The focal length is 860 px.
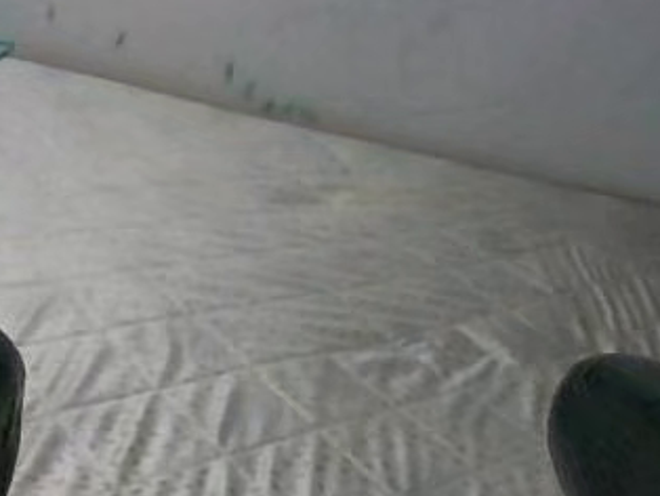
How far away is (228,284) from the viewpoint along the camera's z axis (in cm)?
90.3

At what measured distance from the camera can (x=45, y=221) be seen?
930mm

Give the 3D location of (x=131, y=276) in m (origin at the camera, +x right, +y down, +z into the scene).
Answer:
(-0.205, 0.029, 0.867)

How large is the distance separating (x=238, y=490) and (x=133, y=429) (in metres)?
0.100

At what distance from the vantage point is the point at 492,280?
3.504ft

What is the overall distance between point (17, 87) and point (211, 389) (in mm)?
756

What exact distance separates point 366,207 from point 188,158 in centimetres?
25.4

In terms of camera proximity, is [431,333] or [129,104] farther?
[129,104]

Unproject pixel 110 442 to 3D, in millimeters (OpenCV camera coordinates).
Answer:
(-170, 150, 639)

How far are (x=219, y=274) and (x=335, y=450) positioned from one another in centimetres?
28.3

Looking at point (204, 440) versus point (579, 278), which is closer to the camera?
point (204, 440)

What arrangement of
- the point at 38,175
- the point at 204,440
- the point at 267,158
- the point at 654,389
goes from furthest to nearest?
1. the point at 267,158
2. the point at 38,175
3. the point at 204,440
4. the point at 654,389

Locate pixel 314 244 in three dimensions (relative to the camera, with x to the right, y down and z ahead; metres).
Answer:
(-0.021, -0.003, 1.038)

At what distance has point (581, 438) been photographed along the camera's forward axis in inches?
3.92

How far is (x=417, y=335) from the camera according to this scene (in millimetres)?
909

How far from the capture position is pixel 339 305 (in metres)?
0.922

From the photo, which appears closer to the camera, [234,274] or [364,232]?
[234,274]

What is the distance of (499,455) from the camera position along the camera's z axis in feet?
2.490

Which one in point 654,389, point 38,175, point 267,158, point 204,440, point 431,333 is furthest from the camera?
point 267,158

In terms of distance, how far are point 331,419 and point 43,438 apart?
24.8cm

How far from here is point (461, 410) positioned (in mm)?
805

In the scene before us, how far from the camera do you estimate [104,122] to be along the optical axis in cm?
123.0

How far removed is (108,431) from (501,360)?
1.432 ft
